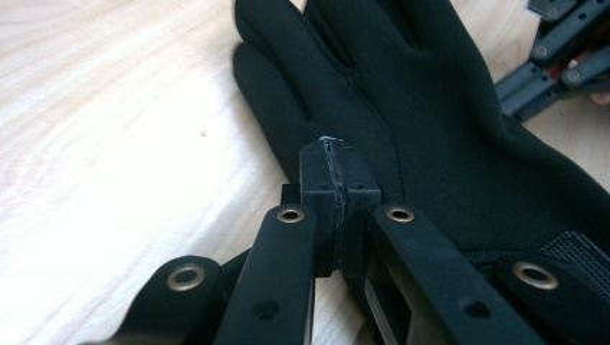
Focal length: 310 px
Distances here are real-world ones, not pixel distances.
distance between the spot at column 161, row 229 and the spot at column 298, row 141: 71 millimeters
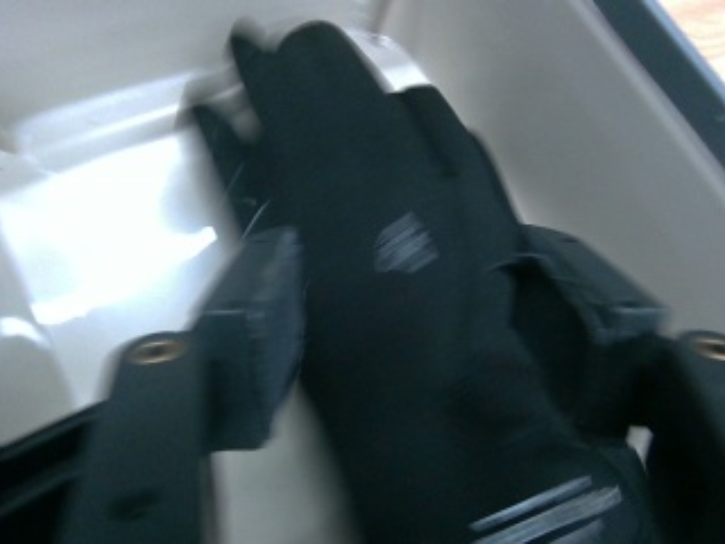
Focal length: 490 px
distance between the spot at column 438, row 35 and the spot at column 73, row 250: 186 millimeters
